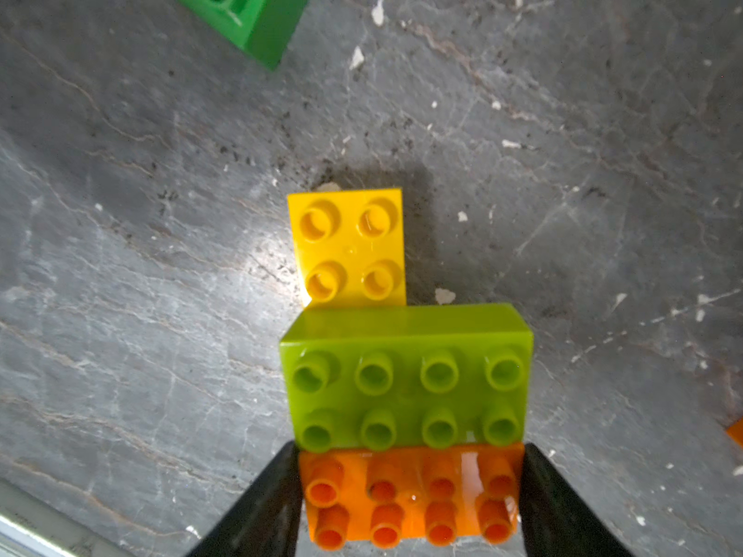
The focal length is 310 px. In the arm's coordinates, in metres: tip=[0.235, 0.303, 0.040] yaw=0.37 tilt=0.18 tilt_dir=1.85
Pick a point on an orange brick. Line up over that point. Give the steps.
Orange brick: pixel (408, 497)
Where the gripper would land: (417, 457)
Gap right in the image ≈ -0.003 m
Gap up in the image ≈ -0.007 m
Image right, in the arm's axes = (cos(yaw), sin(yaw)) = (cos(0.37), sin(0.37)) = (0.932, 0.362)
Image up, in the arm's axes = (-sin(yaw), cos(yaw)) = (-0.362, 0.932)
Move = gap right * image right + gap up * image up = -0.003 * (0.932, 0.362) + (-0.007) * (-0.362, 0.932) = (0.000, -0.008) m
Target = tip + move = (0.235, 0.303) + (0.000, -0.008) = (0.235, 0.295) m
Distance to move = sqrt(0.000^2 + (-0.008)^2) = 0.008 m
Lined up before moving (within 0.02 m)? 0.008 < 0.02, so yes
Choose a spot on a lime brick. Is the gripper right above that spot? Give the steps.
Lime brick: pixel (407, 375)
Where the gripper would land: (417, 457)
Gap right in the image ≈ -0.003 m
Gap up in the image ≈ 0.029 m
Image right, in the arm's axes = (cos(yaw), sin(yaw)) = (cos(0.37), sin(0.37)) = (0.932, 0.362)
Image up, in the arm's axes = (-sin(yaw), cos(yaw)) = (-0.362, 0.932)
Move = gap right * image right + gap up * image up = -0.003 * (0.932, 0.362) + 0.029 * (-0.362, 0.932) = (-0.013, 0.026) m
Target = tip + move = (0.235, 0.303) + (-0.013, 0.026) = (0.222, 0.329) m
Distance to move = sqrt((-0.013)^2 + 0.026^2) = 0.029 m
Lined up (within 0.02 m)? 0.029 >= 0.02, so no
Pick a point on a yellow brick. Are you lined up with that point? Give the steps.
Yellow brick: pixel (349, 245)
Where the gripper would land: (417, 457)
Gap right in the image ≈ -0.019 m
Gap up in the image ≈ 0.059 m
Image right, in the arm's axes = (cos(yaw), sin(yaw)) = (cos(0.37), sin(0.37)) = (0.932, 0.362)
Image up, in the arm's axes = (-sin(yaw), cos(yaw)) = (-0.362, 0.932)
Move = gap right * image right + gap up * image up = -0.019 * (0.932, 0.362) + 0.059 * (-0.362, 0.932) = (-0.039, 0.048) m
Target = tip + move = (0.235, 0.303) + (-0.039, 0.048) = (0.196, 0.351) m
Distance to move = sqrt((-0.039)^2 + 0.048^2) = 0.062 m
Lined up (within 0.02 m)? 0.062 >= 0.02, so no
